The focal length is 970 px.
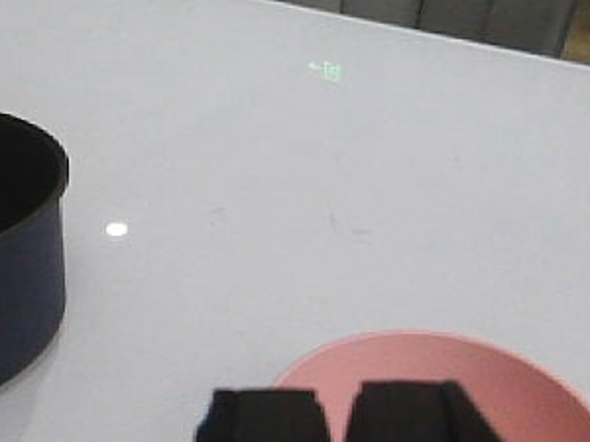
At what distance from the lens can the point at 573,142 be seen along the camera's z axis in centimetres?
73.6

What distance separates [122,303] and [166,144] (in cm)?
20.2

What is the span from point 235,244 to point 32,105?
0.843ft

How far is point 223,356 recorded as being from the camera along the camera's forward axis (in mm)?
488

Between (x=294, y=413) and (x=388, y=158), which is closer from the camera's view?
(x=294, y=413)

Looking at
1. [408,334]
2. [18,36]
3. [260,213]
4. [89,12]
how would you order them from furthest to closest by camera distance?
[89,12], [18,36], [260,213], [408,334]

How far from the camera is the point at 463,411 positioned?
0.106 m

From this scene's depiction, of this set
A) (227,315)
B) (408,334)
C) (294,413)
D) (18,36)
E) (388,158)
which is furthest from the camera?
(18,36)

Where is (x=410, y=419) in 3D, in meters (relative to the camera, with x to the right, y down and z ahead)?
(0.012, 0.021, 0.105)

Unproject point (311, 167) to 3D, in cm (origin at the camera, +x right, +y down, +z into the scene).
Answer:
(1.2, -3.7, 67.8)

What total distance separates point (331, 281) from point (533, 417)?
0.175m

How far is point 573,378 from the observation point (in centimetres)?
48.8

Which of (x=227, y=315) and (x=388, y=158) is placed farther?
(x=388, y=158)

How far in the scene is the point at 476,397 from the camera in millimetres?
413

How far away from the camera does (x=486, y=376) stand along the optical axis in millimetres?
412

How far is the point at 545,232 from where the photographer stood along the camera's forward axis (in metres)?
0.615

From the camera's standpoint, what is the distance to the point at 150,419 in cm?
44.6

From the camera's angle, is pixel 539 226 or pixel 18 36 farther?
pixel 18 36

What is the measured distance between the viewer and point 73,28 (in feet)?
2.965

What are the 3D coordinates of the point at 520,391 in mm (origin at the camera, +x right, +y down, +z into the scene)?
(94, 72, 407)

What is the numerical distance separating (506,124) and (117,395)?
0.422m

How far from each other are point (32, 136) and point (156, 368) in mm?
142

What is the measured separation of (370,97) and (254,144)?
136 millimetres
